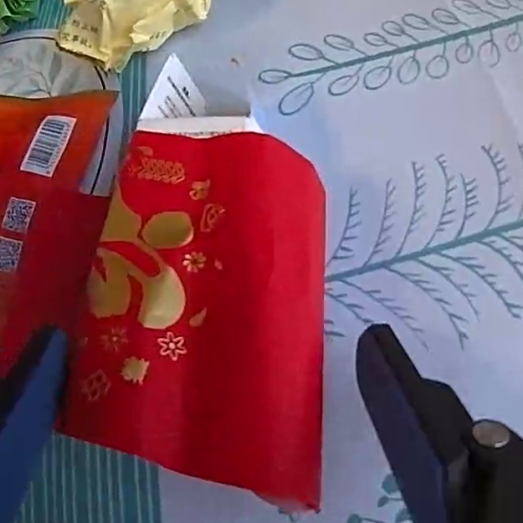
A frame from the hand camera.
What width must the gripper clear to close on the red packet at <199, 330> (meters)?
0.057 metres.
